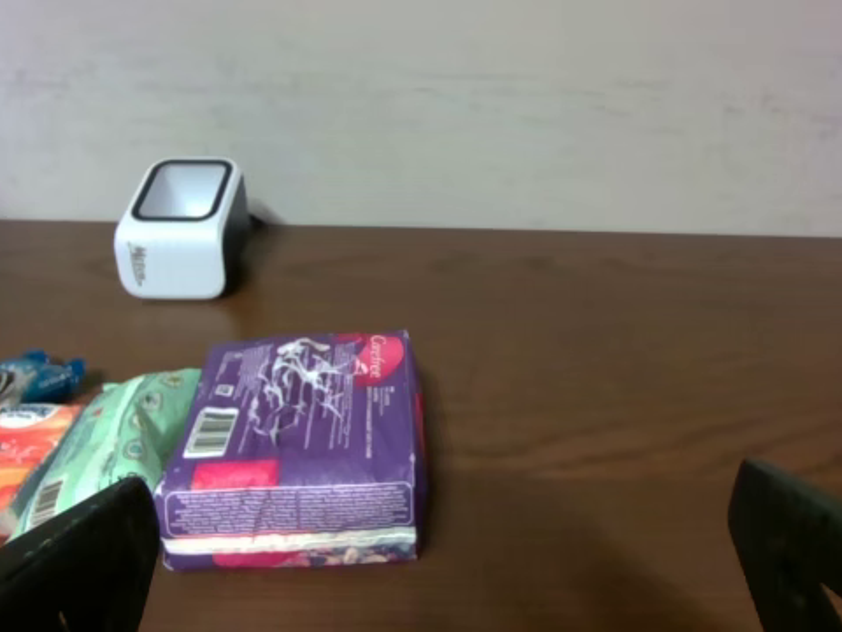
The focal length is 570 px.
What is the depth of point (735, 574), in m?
0.265
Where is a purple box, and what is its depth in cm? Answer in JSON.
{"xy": [297, 446], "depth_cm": 25.7}
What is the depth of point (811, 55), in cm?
51.2
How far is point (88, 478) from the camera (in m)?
0.264
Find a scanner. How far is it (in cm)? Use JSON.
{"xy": [185, 229], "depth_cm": 44.8}
